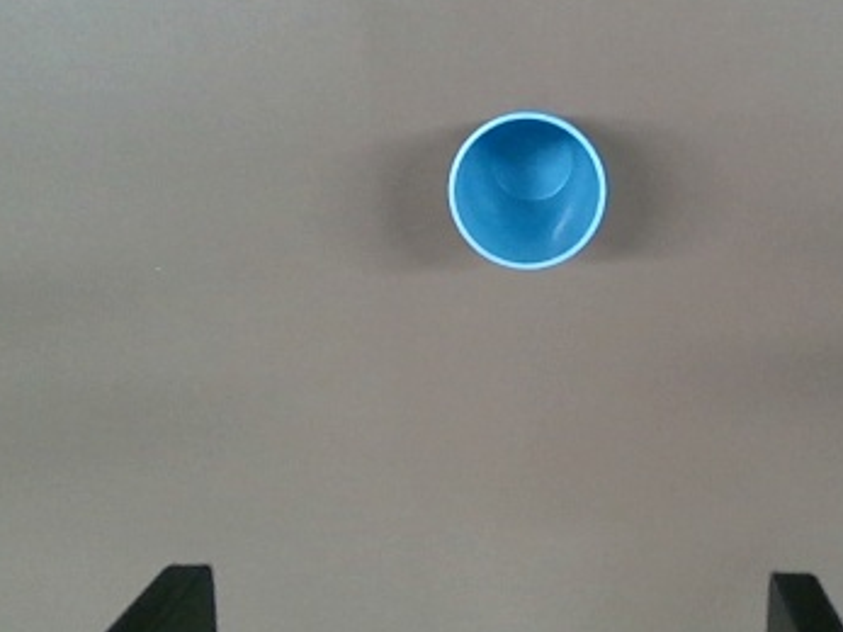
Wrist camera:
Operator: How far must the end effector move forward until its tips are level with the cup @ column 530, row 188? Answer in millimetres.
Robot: 416 millimetres.
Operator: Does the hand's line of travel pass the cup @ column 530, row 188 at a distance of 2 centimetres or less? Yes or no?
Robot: No
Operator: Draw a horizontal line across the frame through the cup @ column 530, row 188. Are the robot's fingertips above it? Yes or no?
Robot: No.
